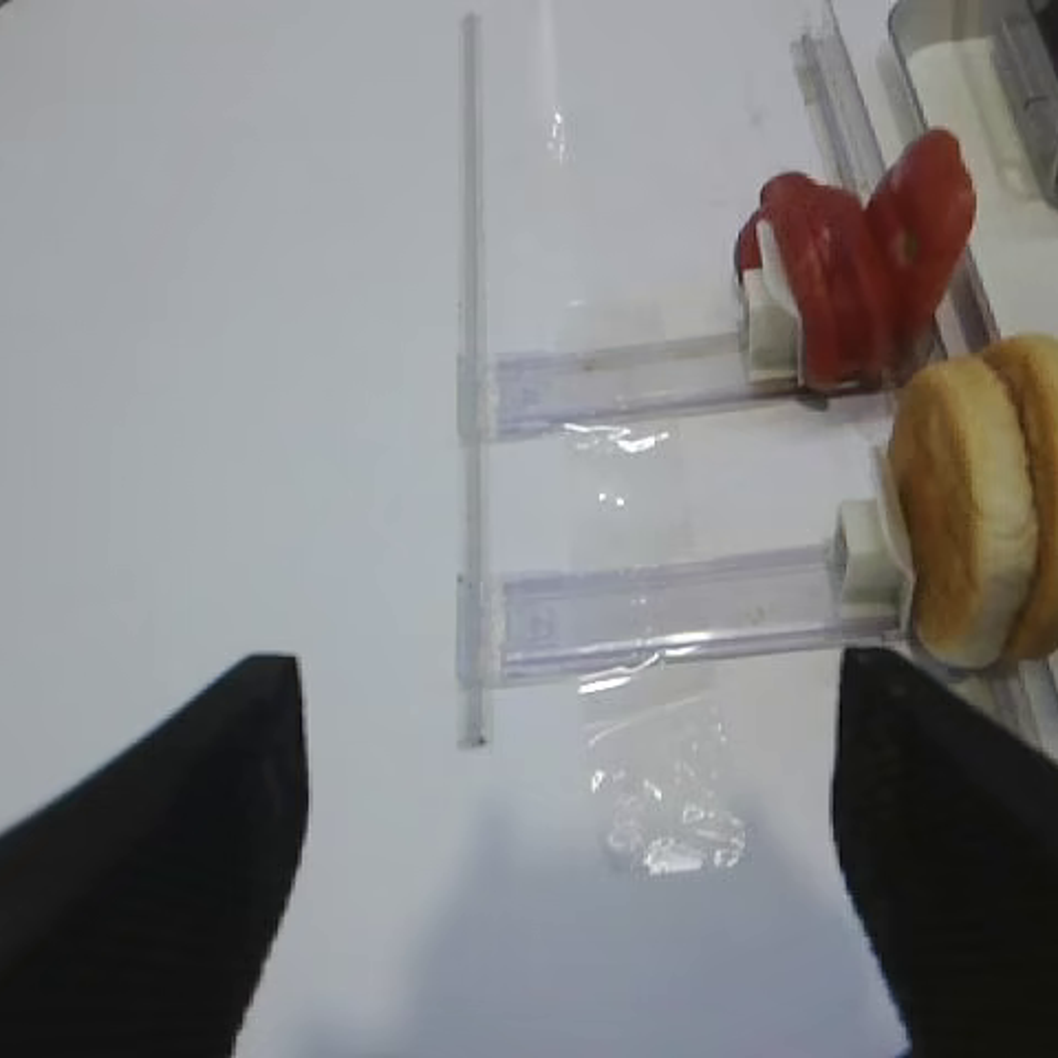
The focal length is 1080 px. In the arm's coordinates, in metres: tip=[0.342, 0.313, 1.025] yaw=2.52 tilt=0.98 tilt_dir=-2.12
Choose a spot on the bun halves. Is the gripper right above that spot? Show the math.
Bun halves: at (1001, 530)
Going straight down, the gripper lands at: (643, 1028)
Offset right in the picture ≈ 0.102 m
Offset up in the picture ≈ 0.104 m
Picture right, in the arm's axes = (cos(yaw), sin(yaw)) = (cos(2.52), sin(2.52)) = (-0.813, 0.582)
Picture up, in the arm's axes = (-sin(yaw), cos(yaw)) = (-0.582, -0.813)
Move = offset right * picture right + offset up * picture up = 0.102 * (-0.813, 0.582) + 0.104 * (-0.582, -0.813) = (-0.143, -0.025) m
New position = tip + move = (0.342, 0.313) + (-0.143, -0.025) = (0.199, 0.288) m
Distance to move = sqrt((-0.143)^2 + (-0.025)^2) = 0.145 m
Lined up (within 0.02 m)? 0.145 >= 0.02, so no
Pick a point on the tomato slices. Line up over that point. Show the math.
Tomato slices: at (860, 241)
Going straight down, the gripper lands at: (643, 1028)
Offset right in the picture ≈ 0.090 m
Offset up in the picture ≈ 0.239 m
Picture right, in the arm's axes = (cos(yaw), sin(yaw)) = (cos(2.52), sin(2.52)) = (-0.813, 0.582)
Picture up, in the arm's axes = (-sin(yaw), cos(yaw)) = (-0.582, -0.813)
Move = offset right * picture right + offset up * picture up = 0.090 * (-0.813, 0.582) + 0.239 * (-0.582, -0.813) = (-0.212, -0.142) m
New position = tip + move = (0.342, 0.313) + (-0.212, -0.142) = (0.130, 0.171) m
Distance to move = sqrt((-0.212)^2 + (-0.142)^2) = 0.255 m
Lined up to begin with (within 0.02 m)? 0.255 >= 0.02, so no
